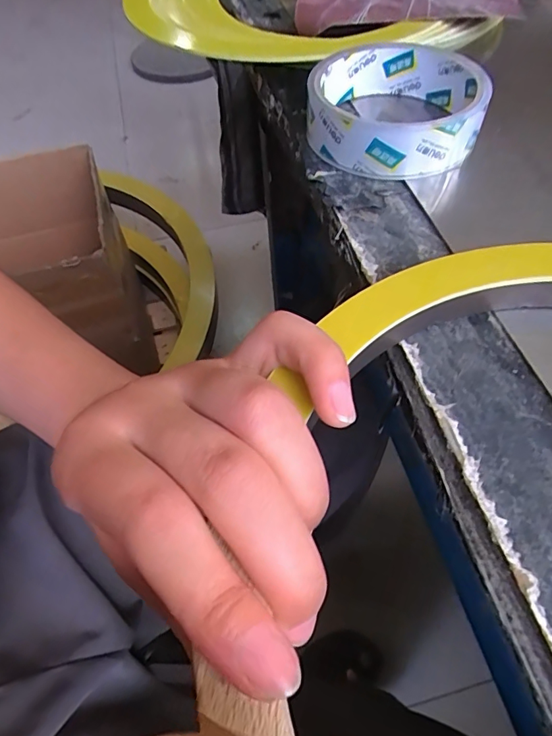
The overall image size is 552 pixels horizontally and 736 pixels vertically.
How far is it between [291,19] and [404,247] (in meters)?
0.228

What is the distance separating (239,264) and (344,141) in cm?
123.9

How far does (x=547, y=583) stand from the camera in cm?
12.5

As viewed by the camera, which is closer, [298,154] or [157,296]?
[298,154]

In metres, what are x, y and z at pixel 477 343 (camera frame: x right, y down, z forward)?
(0.075, -0.009, 0.172)

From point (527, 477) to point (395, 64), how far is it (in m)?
0.236

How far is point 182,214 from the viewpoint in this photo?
3.410 feet

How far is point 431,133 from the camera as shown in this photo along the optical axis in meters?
0.210

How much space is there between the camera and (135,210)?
1.082 meters

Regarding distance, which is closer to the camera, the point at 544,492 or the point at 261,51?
the point at 544,492

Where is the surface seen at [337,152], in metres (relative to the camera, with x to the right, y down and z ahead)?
(0.031, -0.108, 0.231)

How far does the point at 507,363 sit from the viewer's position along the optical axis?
166 millimetres

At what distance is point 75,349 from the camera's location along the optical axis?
257mm

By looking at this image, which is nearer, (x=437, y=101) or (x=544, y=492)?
(x=544, y=492)

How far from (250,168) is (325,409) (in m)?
0.573

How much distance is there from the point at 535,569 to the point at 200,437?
0.325ft

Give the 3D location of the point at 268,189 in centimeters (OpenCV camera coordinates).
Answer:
(-0.8, -18.9, 48.6)

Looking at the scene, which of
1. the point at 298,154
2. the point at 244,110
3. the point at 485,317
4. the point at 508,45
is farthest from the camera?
the point at 244,110

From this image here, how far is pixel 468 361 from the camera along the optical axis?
0.167 metres

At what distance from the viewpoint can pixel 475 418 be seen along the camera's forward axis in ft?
0.508

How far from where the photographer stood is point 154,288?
1.052m

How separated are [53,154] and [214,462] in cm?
93.0

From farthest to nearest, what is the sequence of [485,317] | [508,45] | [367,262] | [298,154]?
[508,45] → [298,154] → [367,262] → [485,317]
